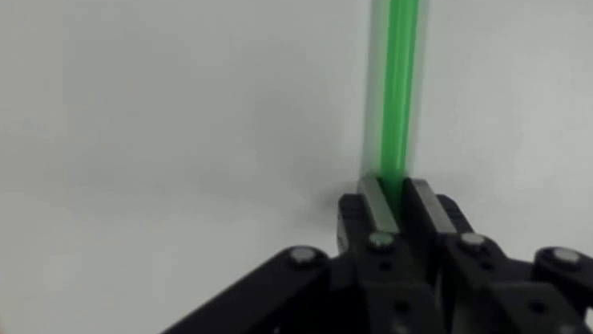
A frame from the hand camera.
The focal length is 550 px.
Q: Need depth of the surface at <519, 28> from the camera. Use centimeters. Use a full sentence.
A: The estimated depth of the surface at <519, 28> from the camera is 15.9 centimetres.
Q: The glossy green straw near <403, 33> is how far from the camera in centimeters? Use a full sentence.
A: Along the camera's viewing axis, the glossy green straw near <403, 33> is 15.3 centimetres out.
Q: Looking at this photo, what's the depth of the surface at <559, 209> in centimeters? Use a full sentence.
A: The surface at <559, 209> has a depth from the camera of 18.2 centimetres.
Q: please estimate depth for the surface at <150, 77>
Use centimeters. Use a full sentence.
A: Looking through the camera, the surface at <150, 77> is about 14.7 centimetres away.
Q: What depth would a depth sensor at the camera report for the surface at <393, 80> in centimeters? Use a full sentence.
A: Along the camera's viewing axis, the surface at <393, 80> is 15.7 centimetres out.
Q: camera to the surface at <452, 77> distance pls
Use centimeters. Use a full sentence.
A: The range from the camera to the surface at <452, 77> is 16.0 centimetres.
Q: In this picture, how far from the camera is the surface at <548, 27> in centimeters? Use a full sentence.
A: The surface at <548, 27> appears at a camera distance of 16.0 centimetres.
